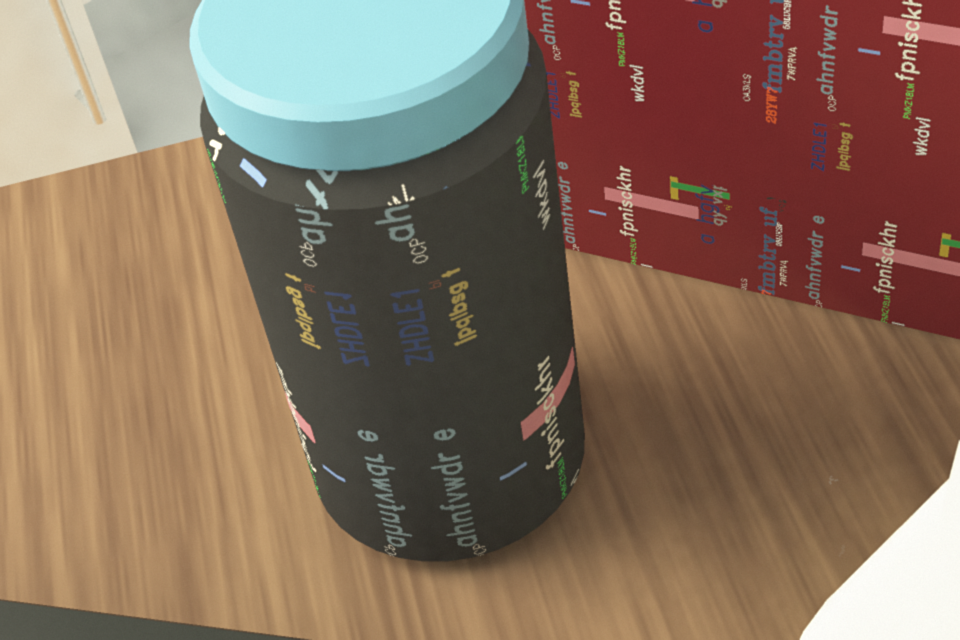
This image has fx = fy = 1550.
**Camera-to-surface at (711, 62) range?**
approximately 35.7 centimetres

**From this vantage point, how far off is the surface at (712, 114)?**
approximately 36.9 centimetres

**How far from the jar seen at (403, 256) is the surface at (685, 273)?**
approximately 14.7 centimetres

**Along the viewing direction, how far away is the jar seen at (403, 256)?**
approximately 28.3 centimetres

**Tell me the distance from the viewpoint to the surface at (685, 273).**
approximately 41.3 centimetres

